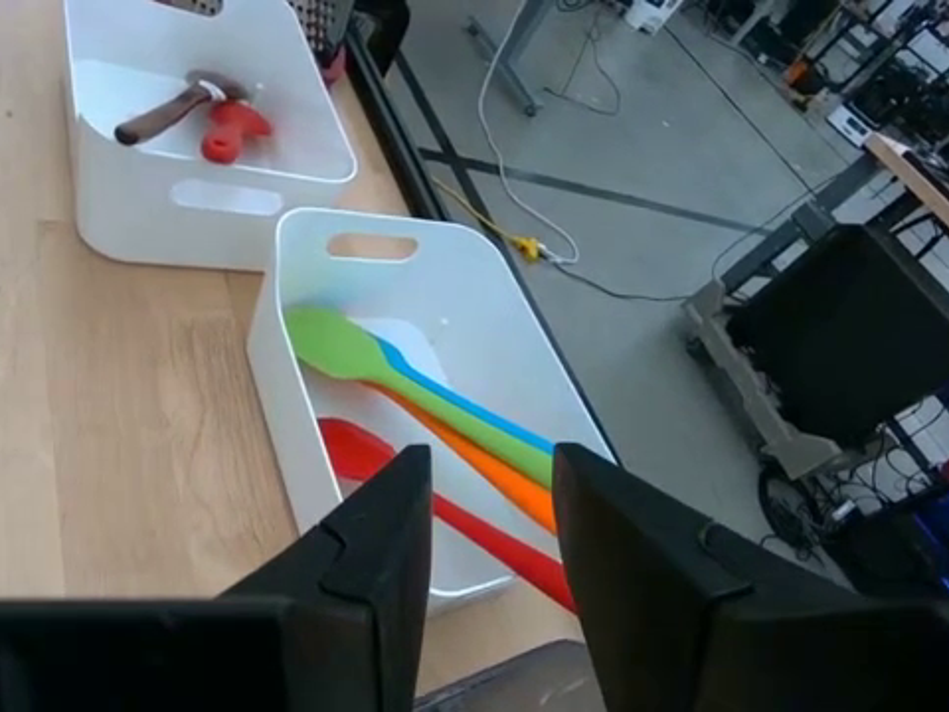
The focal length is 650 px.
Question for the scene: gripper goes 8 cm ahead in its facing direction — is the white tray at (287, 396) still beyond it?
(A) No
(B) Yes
B
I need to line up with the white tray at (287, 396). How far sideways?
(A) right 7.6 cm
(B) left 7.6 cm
B
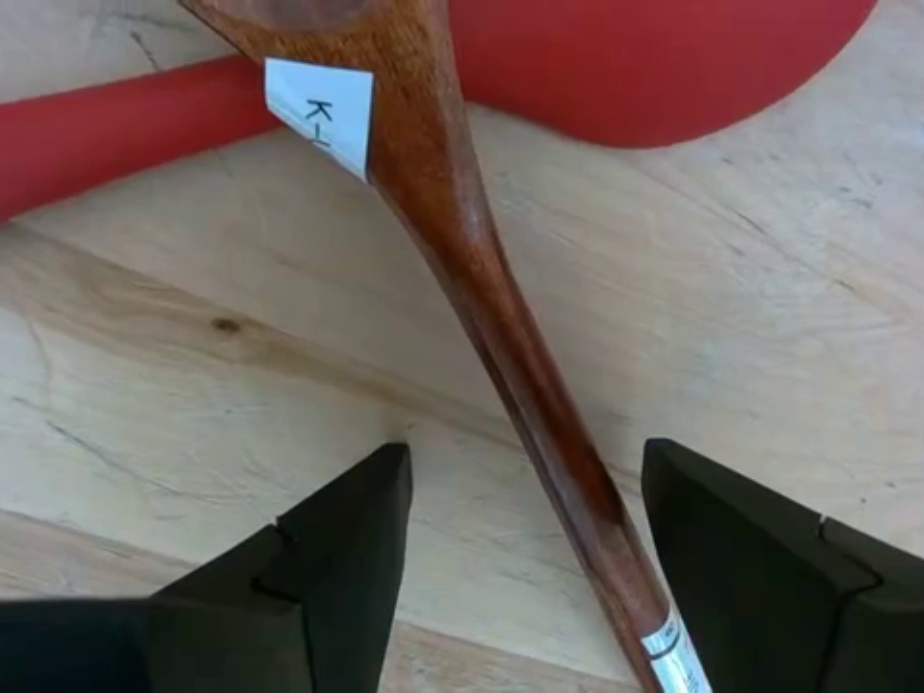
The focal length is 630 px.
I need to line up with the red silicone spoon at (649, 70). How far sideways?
right 1.4 cm
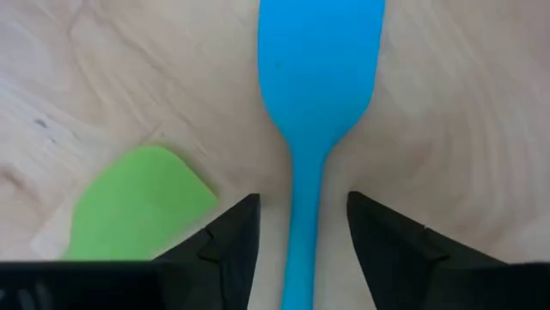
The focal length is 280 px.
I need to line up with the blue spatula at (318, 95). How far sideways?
right 0.4 cm
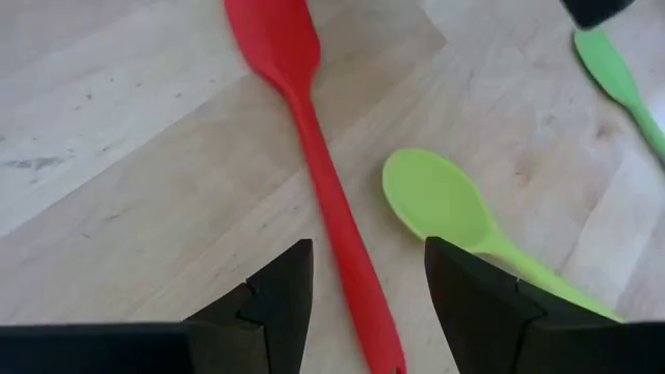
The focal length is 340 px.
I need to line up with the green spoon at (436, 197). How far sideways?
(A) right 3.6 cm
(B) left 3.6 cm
A
